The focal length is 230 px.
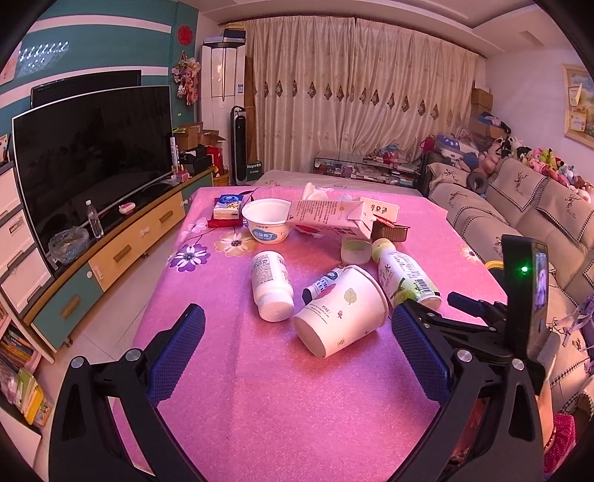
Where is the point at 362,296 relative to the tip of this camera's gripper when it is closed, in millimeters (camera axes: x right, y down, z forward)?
(75, 24, 112)

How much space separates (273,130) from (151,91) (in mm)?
1691

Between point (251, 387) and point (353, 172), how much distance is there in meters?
2.58

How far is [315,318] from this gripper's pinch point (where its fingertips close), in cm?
10.8

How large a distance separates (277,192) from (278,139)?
253.4 centimetres

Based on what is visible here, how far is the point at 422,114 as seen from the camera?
2199 millimetres

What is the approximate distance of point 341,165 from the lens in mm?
2563

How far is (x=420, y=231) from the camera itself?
460 millimetres

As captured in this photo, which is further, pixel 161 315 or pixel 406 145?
pixel 406 145

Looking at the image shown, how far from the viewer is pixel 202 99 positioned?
2.01 m

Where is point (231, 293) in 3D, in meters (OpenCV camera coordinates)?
(-0.091, 0.072, 0.318)

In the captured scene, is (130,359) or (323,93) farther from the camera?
(323,93)

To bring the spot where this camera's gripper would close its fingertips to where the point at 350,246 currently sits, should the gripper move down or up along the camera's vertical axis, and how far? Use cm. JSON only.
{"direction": "up", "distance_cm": 3.1}

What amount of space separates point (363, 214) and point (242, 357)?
24.6 cm

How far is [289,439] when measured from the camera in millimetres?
163

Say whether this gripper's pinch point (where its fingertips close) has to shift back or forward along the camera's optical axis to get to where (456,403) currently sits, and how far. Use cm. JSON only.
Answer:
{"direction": "back", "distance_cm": 9.0}

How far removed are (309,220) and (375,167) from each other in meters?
2.50

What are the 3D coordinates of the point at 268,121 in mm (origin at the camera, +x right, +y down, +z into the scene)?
(-330, -1582, 2633)

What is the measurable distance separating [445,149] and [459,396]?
103.07 inches

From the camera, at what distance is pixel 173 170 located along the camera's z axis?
1.80 m

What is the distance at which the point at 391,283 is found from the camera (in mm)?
300

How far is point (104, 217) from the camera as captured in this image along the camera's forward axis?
1178 mm

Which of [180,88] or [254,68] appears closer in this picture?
[180,88]

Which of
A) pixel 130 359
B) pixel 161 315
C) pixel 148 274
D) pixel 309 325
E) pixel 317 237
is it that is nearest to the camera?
pixel 130 359

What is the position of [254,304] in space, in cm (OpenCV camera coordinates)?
(-5.5, 8.3, 30.3)

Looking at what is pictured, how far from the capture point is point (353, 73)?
215.4 cm

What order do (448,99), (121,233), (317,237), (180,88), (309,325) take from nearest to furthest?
(309,325) → (317,237) → (121,233) → (180,88) → (448,99)
